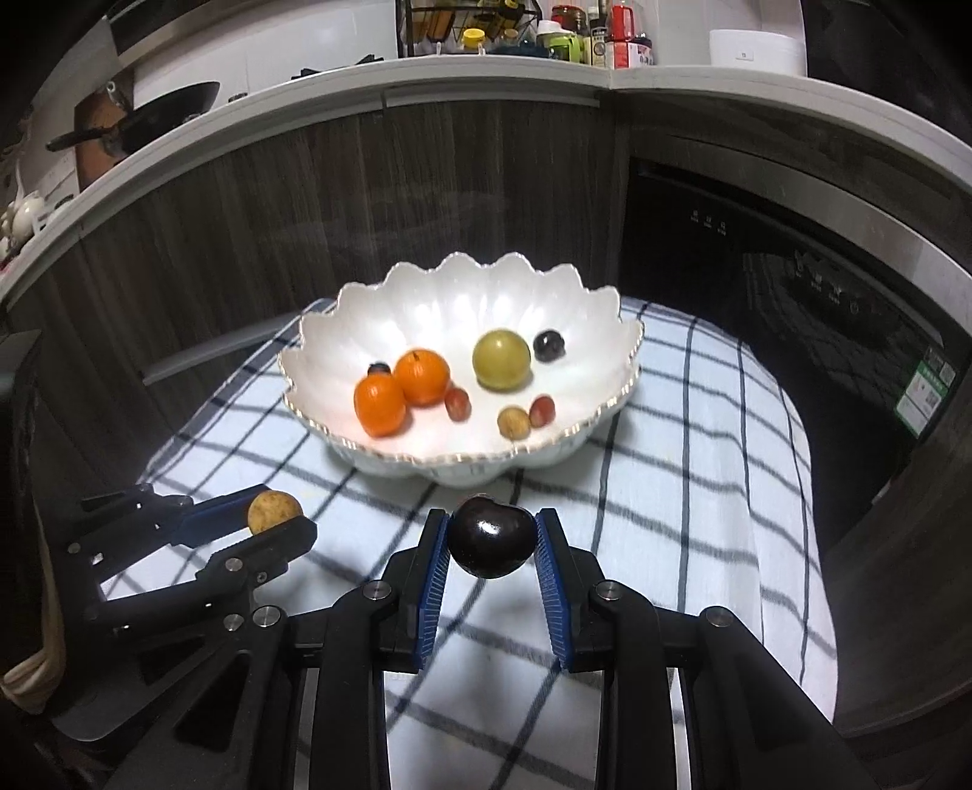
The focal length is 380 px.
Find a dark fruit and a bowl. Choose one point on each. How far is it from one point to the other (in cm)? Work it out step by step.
Dark fruit: at (491, 535), depth: about 10.7 cm
Bowl: at (341, 316), depth: about 33.2 cm
Gap across the image: about 19.6 cm
Depth gap = 33.2 - 10.7 = 22.5 cm
Distance = sqrt(gap across the image^2 + depth gap^2) = sqrt(19.6^2 + 22.5^2) = 29.8 cm
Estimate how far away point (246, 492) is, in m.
0.150
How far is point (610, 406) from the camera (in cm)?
21.6
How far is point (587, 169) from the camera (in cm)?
54.2
